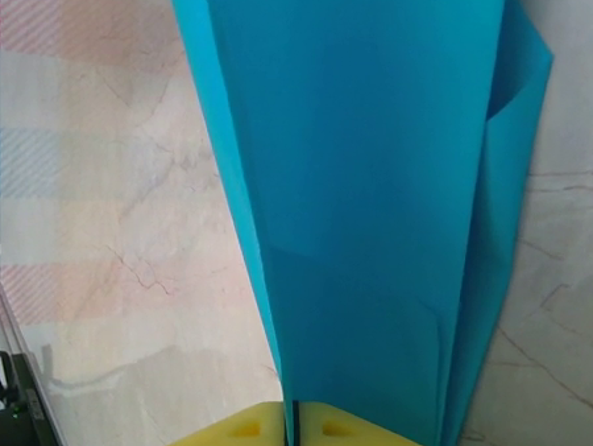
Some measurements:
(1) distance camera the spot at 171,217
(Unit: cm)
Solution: 18.3 cm
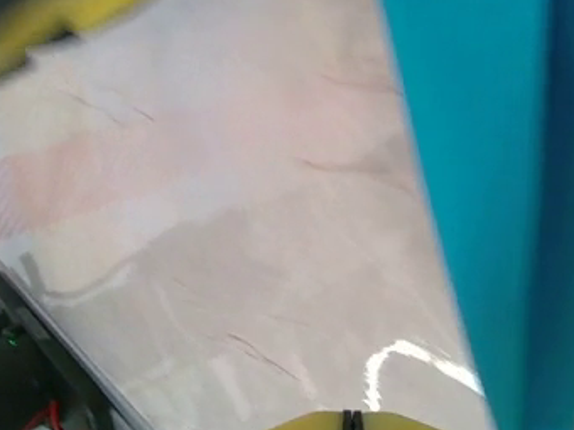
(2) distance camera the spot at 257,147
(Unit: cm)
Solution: 14.8 cm
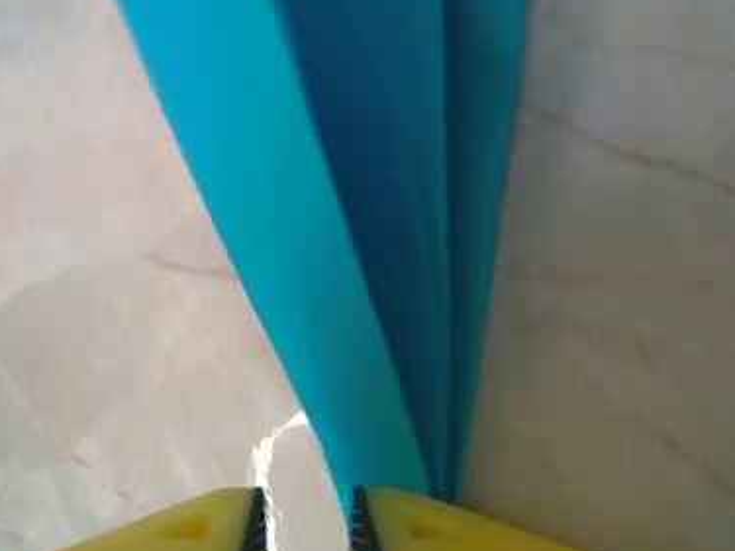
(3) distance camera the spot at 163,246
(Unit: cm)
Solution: 11.9 cm
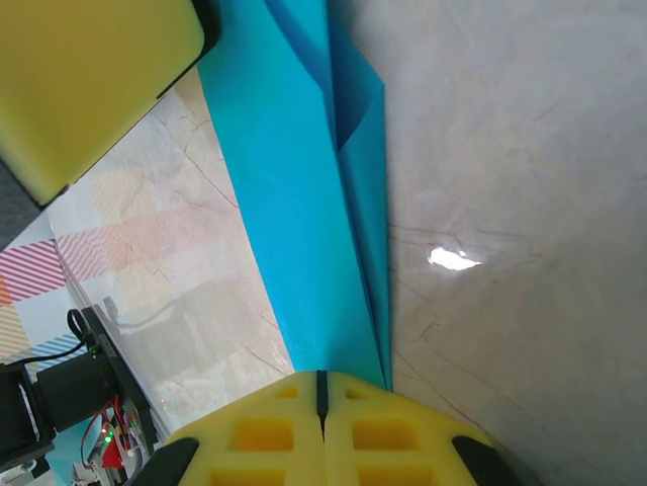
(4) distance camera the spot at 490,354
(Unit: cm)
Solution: 5.8 cm
